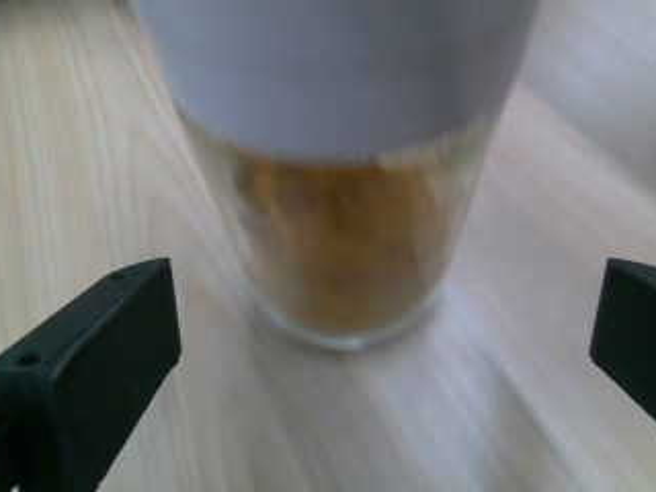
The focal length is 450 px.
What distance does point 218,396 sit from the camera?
131 mm

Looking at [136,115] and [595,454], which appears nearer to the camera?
[595,454]

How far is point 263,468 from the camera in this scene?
122mm

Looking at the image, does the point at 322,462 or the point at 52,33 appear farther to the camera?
the point at 52,33

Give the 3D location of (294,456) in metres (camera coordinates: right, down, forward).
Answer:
(-0.009, 0.057, 0.122)

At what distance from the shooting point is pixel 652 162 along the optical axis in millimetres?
166

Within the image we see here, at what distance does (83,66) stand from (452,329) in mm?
215

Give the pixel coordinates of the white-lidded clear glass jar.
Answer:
[345, 206]

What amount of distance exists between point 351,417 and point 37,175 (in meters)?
0.16

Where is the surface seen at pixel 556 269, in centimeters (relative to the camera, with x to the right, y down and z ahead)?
(7.6, 0.8, 14.5)

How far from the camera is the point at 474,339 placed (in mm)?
134

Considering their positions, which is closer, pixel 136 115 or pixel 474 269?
pixel 474 269

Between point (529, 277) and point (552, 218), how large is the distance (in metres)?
0.03

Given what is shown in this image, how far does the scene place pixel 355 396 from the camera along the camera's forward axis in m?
0.13

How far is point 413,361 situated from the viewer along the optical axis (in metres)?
0.13

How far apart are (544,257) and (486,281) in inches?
0.89

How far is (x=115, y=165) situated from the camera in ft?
0.61

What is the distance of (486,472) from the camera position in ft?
0.38
